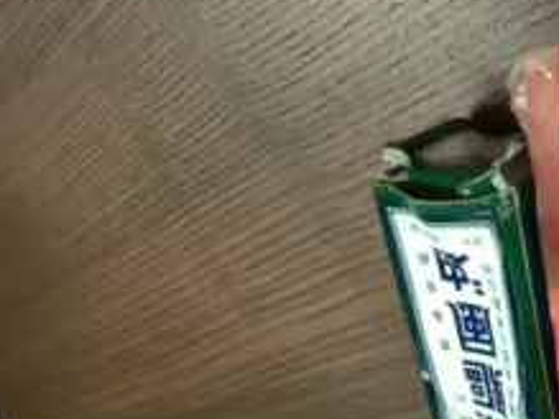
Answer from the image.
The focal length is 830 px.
camera to the spot at pixel (488, 98) distance pls
Answer in centimetres. -> 14.8 cm
Any idea how far the spot at pixel (52, 200) is from the spot at pixel (162, 187)? Answer in centimetres. -> 4.8 cm
What distance separates the spot at pixel (330, 384) from the camera? Answer in centimetres. -> 21.0 cm
Along the camera's optical axis, how much farther is the spot at pixel (16, 208) than the spot at pixel (333, 325)? Answer in centimetres. -> 6.4 cm
